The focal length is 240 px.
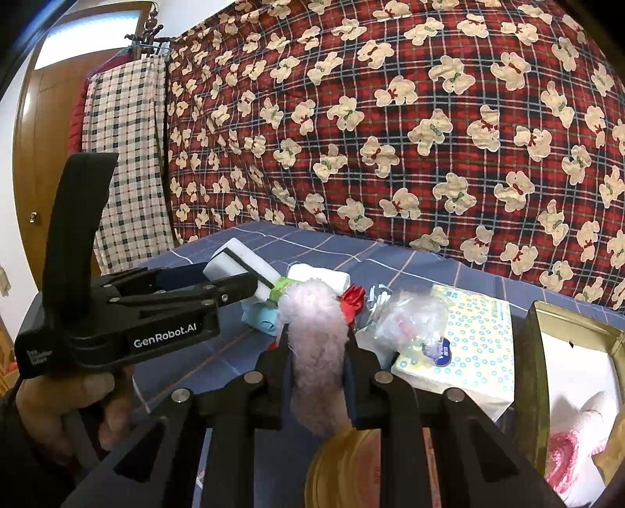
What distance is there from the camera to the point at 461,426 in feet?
0.161

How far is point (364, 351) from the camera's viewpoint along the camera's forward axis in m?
0.096

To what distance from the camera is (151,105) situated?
62.5cm

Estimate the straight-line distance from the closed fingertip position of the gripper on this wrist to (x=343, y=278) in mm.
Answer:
172

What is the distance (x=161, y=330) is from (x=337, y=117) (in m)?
0.439

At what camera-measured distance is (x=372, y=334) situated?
171 millimetres

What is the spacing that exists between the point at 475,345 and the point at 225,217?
77.5 centimetres

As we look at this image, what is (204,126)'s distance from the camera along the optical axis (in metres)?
0.653

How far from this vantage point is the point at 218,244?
496 millimetres

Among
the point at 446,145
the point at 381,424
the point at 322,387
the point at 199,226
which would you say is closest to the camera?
the point at 381,424

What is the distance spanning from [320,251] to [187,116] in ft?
2.488

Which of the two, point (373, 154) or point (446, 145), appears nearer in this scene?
point (446, 145)

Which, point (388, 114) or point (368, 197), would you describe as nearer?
point (388, 114)

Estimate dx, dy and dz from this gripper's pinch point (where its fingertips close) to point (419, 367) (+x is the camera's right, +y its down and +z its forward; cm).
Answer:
(6.8, 2.9, 1.0)

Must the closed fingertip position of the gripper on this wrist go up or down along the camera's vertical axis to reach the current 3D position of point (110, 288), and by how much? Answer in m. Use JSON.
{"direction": "up", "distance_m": 0.024}

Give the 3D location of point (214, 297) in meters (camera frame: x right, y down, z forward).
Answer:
(-0.062, 0.017, 0.138)

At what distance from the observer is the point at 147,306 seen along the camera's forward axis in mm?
100

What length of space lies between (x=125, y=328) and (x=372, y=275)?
32.5 centimetres

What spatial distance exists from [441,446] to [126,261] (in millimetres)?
1150

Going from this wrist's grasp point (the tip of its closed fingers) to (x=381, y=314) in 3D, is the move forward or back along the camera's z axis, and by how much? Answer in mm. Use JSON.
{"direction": "forward", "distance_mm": 52}

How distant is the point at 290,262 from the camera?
0.405m

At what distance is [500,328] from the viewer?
0.505ft

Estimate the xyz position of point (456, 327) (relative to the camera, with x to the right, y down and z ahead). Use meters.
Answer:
(0.113, 0.047, 0.164)

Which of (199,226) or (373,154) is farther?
(199,226)

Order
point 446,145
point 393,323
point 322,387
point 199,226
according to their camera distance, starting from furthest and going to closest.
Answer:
point 199,226, point 446,145, point 393,323, point 322,387

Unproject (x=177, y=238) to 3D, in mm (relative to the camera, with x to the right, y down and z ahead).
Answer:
(-580, -129, 889)

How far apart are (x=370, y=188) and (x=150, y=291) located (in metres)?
0.388
